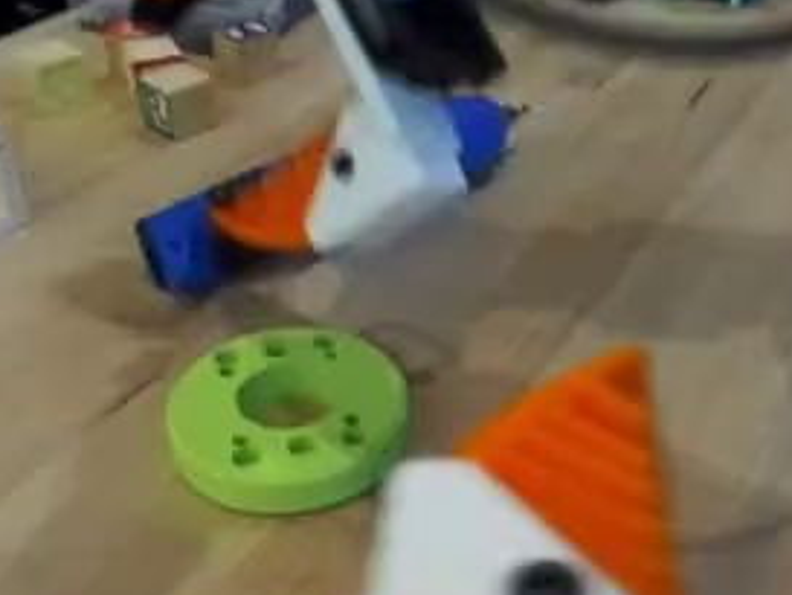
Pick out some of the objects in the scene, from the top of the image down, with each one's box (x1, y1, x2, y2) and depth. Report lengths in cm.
wooden block: [212, 29, 281, 81], 63.4 cm
wooden block: [119, 35, 186, 93], 59.8 cm
wooden block: [17, 41, 93, 113], 59.2 cm
wooden block: [136, 64, 215, 139], 57.0 cm
blue plastic object: [447, 96, 511, 189], 54.8 cm
blue plastic object: [136, 192, 226, 296], 45.2 cm
green round disc: [165, 328, 409, 514], 40.6 cm

